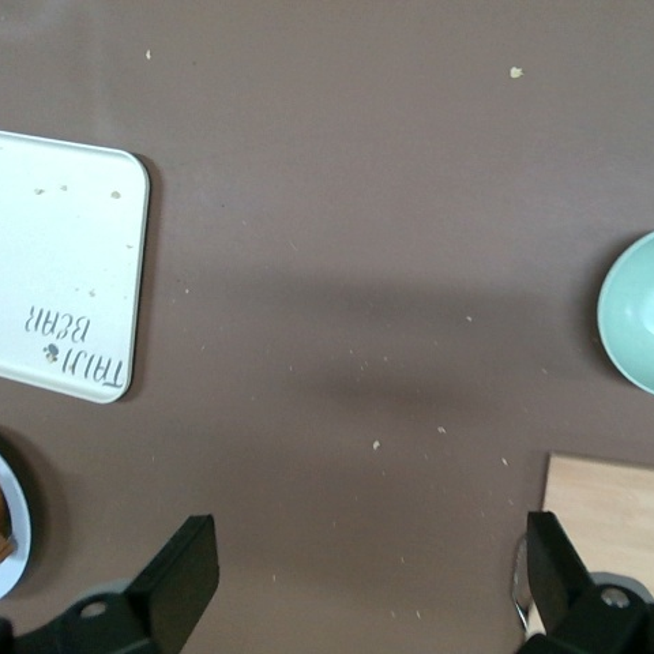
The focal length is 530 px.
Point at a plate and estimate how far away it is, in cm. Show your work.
Position in the image: (57, 207)
Edges: (37, 385), (60, 142)
Size in pixels = √((60 - 37)² + (385 - 142)²) = 244 px
Real size ≈ 26.6 cm
Depth = focal length · real size / size in pixels = 530 · 26.6 / 244 = 57.8 cm
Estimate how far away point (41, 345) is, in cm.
58.0
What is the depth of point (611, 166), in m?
0.433
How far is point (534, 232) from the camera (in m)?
0.453
